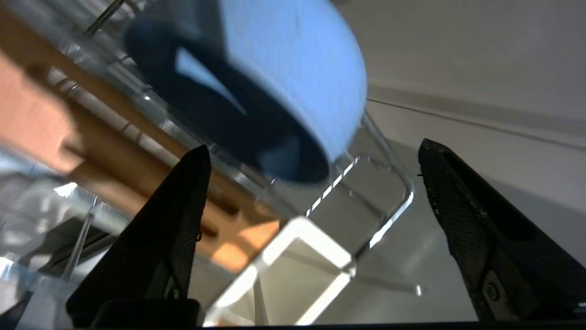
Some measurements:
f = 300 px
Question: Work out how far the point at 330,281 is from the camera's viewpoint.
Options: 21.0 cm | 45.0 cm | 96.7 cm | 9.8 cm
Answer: 21.0 cm

